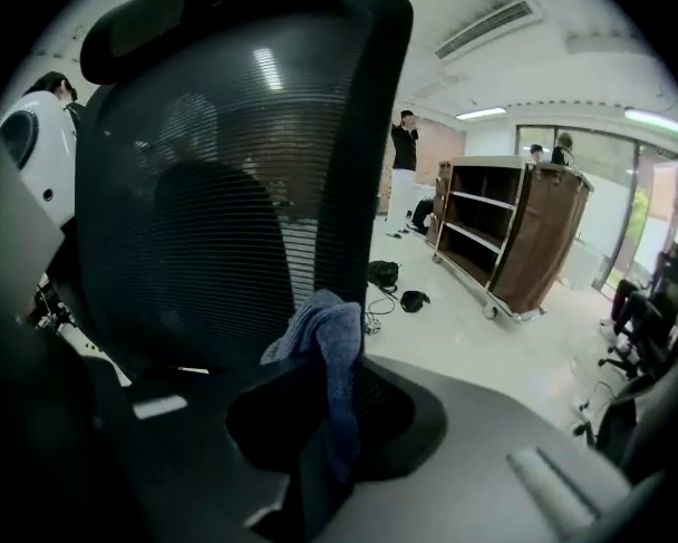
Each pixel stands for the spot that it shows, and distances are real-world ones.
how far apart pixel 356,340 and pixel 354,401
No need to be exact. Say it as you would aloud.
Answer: Four centimetres.
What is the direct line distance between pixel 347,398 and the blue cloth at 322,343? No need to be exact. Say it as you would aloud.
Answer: Four centimetres.
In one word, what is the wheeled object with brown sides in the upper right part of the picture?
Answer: Cart
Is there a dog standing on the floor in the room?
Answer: No, there is no dog in view.
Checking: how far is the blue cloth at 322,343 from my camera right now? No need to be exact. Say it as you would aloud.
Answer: Nine centimetres.
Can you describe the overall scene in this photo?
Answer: A black mesh-backed chair fills much of the foreground, with a blue-grey cloth hanging near its base. Behind it is a bright room with a pale floor, a wheeled cart with shelves and brown sides, and several people in the background. Large glass panels are on the right, and dark items and cables lie on the floor.
